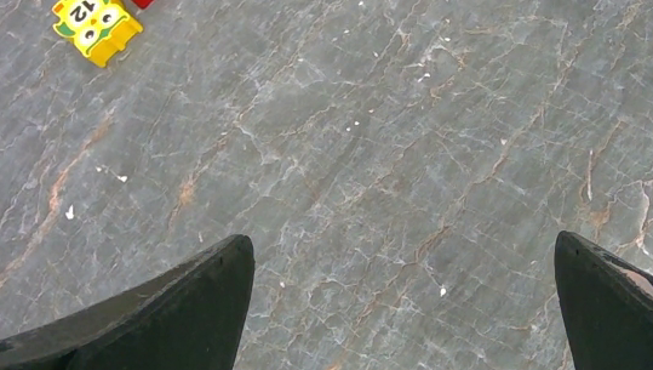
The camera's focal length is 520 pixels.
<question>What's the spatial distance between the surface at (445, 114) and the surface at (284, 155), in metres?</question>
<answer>Roughly 0.118 m in a straight line.</answer>
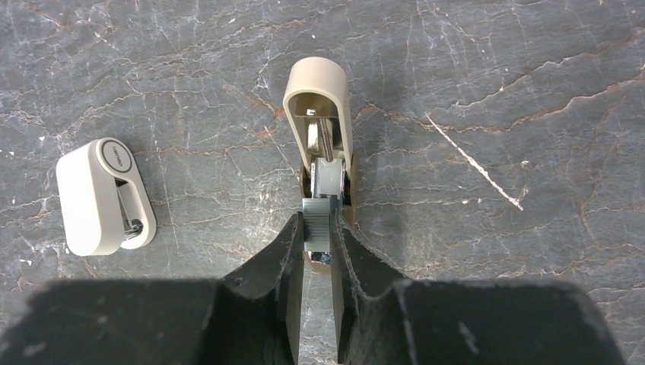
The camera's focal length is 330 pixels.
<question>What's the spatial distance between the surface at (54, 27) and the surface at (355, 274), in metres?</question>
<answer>Roughly 0.258 m in a straight line.</answer>
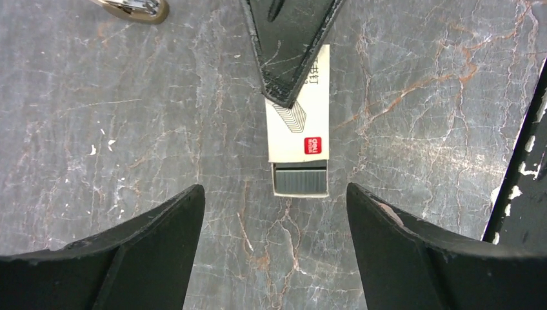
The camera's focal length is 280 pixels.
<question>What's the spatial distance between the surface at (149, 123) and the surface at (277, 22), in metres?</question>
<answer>Roughly 0.205 m in a straight line.</answer>
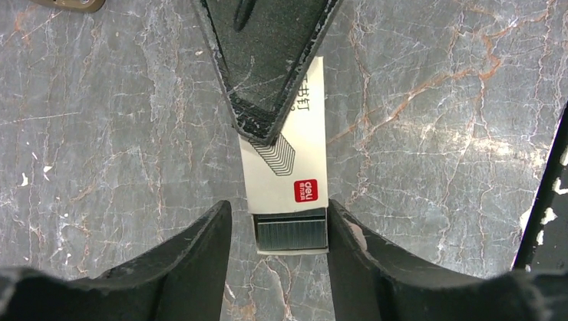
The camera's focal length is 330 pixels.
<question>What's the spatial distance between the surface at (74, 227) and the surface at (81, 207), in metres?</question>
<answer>Roughly 0.017 m in a straight line.</answer>
